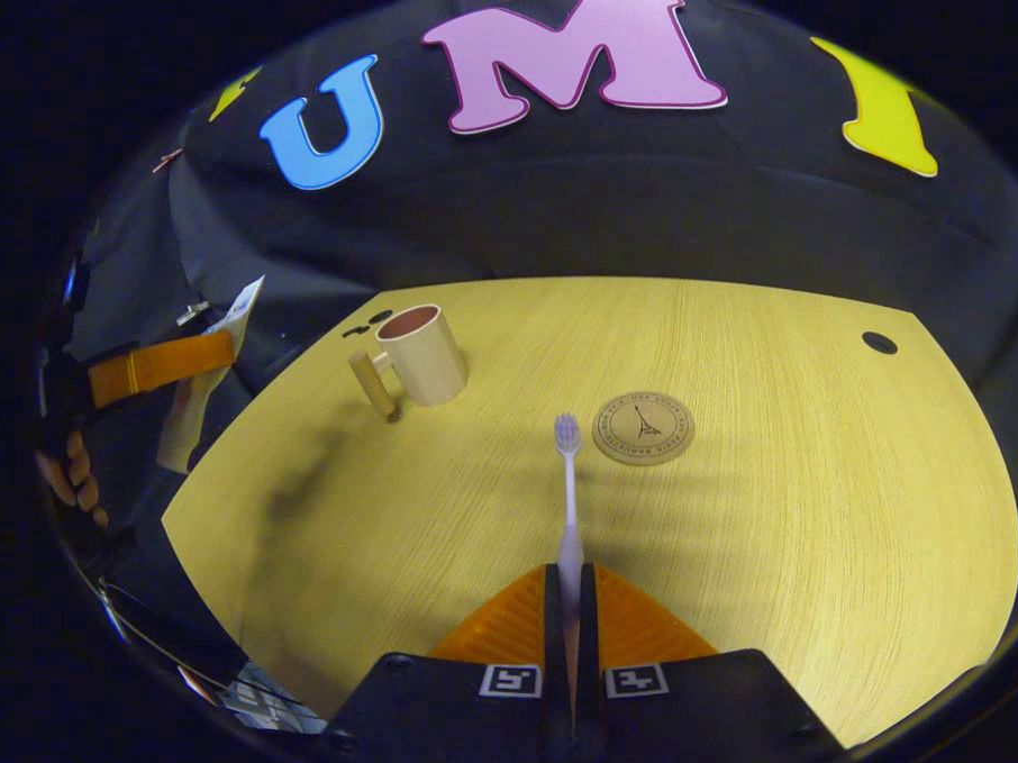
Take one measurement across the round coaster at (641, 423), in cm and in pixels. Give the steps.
True span ≈ 8.5 cm
Edge pixels: (593, 428), (692, 428)
Apparent span = 692 - 593 = 99 px
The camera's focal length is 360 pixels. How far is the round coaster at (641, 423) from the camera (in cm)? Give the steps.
Distance = focal length × true span / apparent span = 360 × 8.5 / 99 = 30.9 cm
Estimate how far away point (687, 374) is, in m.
0.347
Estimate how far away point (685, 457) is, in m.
0.272
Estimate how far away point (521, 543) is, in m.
0.242
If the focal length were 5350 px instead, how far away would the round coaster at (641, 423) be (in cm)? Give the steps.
Distance = focal length × true span / apparent span = 5350 × 8.5 / 99 = 459.3 cm
